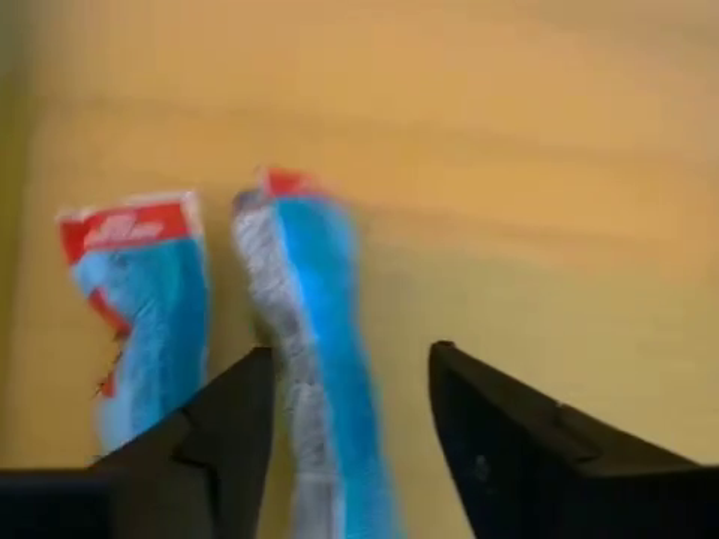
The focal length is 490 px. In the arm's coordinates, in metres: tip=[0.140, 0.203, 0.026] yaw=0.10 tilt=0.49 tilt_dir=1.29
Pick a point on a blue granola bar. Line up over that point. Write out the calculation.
Blue granola bar: at (315, 330)
Spot straight below the gripper: (345, 358)
Gap right in the image: about -0.007 m
Gap up in the image: about 0.007 m
Image right, in the arm's axes = (cos(yaw), sin(yaw)) = (cos(0.10), sin(0.10)) = (0.995, 0.100)
Image up, in the arm's axes = (-sin(yaw), cos(yaw)) = (-0.100, 0.995)
Move = gap right * image right + gap up * image up = -0.007 * (0.995, 0.100) + 0.007 * (-0.100, 0.995) = (-0.008, 0.006) m
Target = tip + move = (0.140, 0.203) + (-0.008, 0.006) = (0.132, 0.209) m
Distance to move = sqrt((-0.008)^2 + 0.006^2) = 0.010 m
Already lined up (within 0.02 m)? 0.010 < 0.02, so yes
